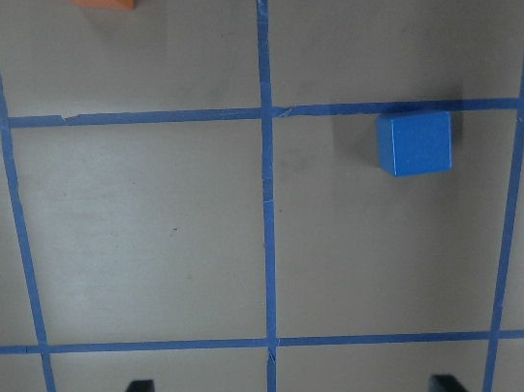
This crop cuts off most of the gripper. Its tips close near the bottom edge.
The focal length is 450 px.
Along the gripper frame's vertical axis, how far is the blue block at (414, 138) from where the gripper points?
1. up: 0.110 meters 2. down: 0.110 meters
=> 1.
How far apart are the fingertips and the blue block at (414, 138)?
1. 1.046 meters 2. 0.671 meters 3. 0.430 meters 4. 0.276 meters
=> 4.
